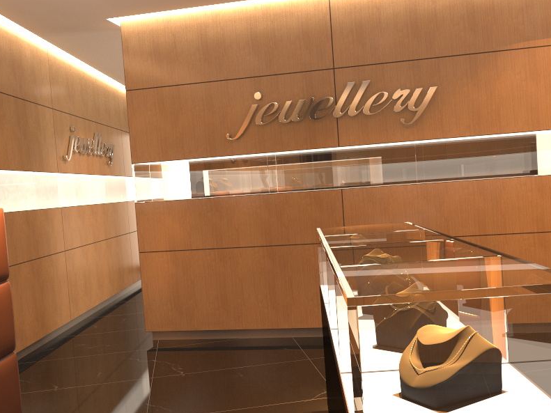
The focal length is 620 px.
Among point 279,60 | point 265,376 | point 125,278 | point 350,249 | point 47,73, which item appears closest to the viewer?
point 350,249

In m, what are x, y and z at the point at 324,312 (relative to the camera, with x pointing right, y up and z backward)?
(0.26, -0.57, -3.32)

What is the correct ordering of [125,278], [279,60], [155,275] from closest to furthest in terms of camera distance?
1. [279,60]
2. [155,275]
3. [125,278]

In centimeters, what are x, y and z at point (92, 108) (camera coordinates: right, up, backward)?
(-255, 136, -870)

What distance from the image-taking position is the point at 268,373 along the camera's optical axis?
501cm

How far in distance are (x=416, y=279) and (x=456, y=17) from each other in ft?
14.9

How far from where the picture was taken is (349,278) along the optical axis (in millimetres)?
1825

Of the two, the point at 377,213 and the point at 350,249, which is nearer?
the point at 350,249

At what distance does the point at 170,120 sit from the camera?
628 centimetres

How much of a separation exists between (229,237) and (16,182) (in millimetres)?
2184

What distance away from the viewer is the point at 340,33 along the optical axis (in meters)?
5.87

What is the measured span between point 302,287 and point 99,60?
13.9 ft

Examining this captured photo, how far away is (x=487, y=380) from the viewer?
1515 millimetres

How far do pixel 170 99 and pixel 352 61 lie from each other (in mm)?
1863

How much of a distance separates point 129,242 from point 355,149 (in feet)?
17.5

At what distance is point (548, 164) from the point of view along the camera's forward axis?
551 cm

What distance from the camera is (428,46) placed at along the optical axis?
569 cm

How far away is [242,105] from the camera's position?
241 inches

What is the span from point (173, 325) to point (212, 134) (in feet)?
6.58

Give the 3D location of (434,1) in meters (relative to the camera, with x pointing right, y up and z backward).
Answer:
(1.46, 1.88, -5.67)

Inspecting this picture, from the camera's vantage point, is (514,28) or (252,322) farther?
(252,322)

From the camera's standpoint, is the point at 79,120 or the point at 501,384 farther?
the point at 79,120

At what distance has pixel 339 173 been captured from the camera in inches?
234
